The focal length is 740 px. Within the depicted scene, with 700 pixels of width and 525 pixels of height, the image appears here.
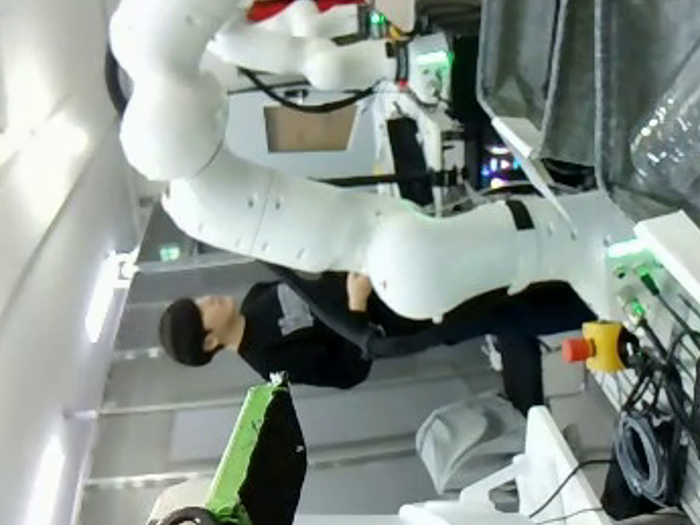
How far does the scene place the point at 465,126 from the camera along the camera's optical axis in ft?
6.678

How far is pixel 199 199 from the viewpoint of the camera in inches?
34.99

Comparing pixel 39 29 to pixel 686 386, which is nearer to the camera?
pixel 686 386

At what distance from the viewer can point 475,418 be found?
2.817m

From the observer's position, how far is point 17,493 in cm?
289.5

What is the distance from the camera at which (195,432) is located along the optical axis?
388.5 cm

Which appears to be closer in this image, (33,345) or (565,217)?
(565,217)

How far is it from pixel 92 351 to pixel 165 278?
110.4 cm

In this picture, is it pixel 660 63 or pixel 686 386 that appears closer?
pixel 660 63

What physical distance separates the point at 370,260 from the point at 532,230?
8.46 inches

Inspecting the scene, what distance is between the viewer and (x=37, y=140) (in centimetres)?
360.0

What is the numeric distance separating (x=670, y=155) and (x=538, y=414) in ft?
2.271

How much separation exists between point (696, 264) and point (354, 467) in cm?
314.0

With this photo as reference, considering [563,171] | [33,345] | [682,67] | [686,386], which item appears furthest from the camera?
[33,345]

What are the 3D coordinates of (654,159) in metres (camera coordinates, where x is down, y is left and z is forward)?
(-0.087, -0.256, 0.586)

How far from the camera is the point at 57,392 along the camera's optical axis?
3.611 m

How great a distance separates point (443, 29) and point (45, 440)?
2.719 m

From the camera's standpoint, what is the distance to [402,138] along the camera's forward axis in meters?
1.992

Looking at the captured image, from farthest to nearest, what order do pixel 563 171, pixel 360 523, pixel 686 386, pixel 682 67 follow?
pixel 360 523 > pixel 686 386 > pixel 563 171 > pixel 682 67

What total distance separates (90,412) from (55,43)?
2047mm

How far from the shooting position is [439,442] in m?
2.837

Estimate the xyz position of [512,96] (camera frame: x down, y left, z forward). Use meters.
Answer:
(-0.205, -0.198, 0.882)

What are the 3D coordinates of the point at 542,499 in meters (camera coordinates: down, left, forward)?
(0.399, -0.309, 1.161)
